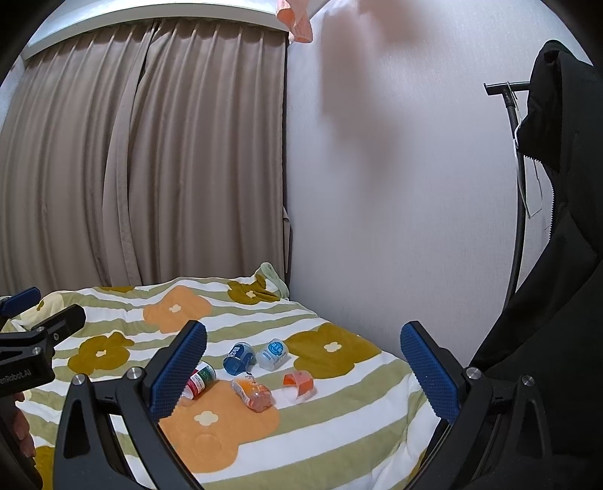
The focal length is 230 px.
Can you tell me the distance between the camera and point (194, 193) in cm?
115.4

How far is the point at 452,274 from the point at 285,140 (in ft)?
4.253

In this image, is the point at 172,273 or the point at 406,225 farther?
the point at 172,273

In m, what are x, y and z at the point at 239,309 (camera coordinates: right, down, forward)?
(-0.240, 0.200, 0.852)

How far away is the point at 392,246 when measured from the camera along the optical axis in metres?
0.870

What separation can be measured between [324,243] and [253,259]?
19.33 inches

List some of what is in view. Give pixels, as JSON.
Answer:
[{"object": "dark jacket", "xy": [558, 264]}]

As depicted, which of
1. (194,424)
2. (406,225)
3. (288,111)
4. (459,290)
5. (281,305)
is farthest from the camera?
(288,111)

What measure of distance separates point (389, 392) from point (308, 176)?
1.143 metres

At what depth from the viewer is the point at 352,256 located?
3.450ft

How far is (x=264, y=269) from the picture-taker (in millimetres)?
1084

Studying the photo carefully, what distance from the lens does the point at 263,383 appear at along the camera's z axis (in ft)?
1.582

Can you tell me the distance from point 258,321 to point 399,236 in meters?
0.620

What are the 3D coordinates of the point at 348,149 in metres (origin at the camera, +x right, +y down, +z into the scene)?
(0.221, -0.519, 1.000)

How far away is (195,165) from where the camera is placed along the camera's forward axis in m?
1.129

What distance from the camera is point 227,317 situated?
2.582ft

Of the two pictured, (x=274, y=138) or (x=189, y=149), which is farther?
(x=274, y=138)

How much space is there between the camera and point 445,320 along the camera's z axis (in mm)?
695
